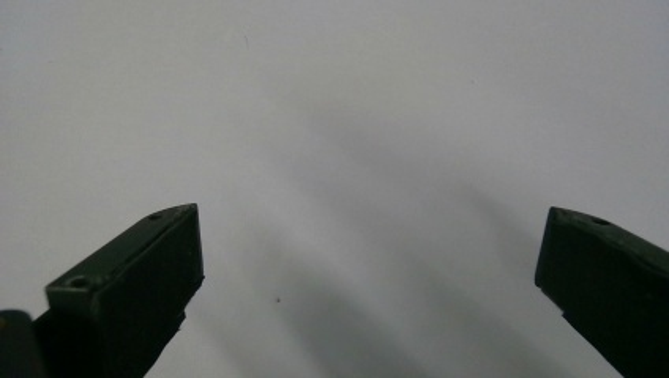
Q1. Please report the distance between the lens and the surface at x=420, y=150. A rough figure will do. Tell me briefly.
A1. Somewhere near 15 centimetres.

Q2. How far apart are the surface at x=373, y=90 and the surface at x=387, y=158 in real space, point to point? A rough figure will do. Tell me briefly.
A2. The distance is about 4 centimetres.

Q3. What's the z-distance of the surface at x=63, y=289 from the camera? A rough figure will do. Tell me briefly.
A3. I'd estimate 5 centimetres.

